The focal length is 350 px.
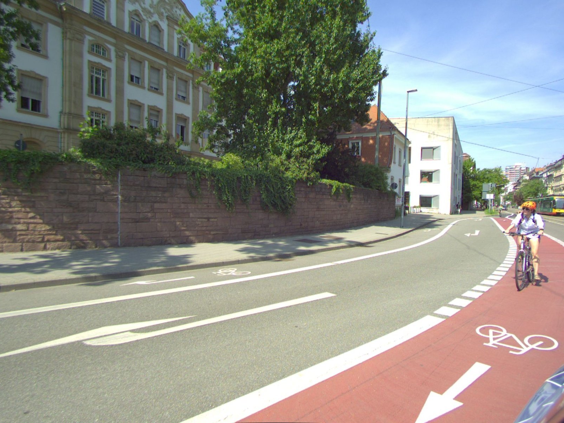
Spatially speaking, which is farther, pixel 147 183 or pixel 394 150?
pixel 394 150

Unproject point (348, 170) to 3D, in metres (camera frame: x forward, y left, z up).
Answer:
(23.29, -4.42, 2.60)

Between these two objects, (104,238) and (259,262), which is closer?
(259,262)

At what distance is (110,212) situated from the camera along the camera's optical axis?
10.1 m

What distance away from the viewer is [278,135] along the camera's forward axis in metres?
19.8

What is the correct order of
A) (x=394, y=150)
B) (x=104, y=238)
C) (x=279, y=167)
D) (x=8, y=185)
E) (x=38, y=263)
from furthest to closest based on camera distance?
1. (x=394, y=150)
2. (x=279, y=167)
3. (x=104, y=238)
4. (x=8, y=185)
5. (x=38, y=263)

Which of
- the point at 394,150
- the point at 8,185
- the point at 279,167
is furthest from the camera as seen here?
the point at 394,150

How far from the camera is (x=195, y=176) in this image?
11.5 metres

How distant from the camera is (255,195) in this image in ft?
44.1

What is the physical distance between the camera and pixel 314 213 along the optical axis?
16.5 metres

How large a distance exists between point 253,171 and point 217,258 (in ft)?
16.1

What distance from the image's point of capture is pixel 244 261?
9.50 metres

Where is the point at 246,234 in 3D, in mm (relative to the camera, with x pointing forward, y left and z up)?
(13249, 1341, -826)

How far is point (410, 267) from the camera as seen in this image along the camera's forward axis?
878cm

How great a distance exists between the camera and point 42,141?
1031 inches

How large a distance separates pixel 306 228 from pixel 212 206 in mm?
5358

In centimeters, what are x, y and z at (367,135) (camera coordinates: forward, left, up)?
(3353, -822, 696)

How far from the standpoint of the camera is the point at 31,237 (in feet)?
29.9

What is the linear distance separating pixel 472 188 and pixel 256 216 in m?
80.0

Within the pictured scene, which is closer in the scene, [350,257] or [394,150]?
[350,257]

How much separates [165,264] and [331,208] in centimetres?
1121

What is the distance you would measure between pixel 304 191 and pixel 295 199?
4.48ft

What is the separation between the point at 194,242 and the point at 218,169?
101 inches
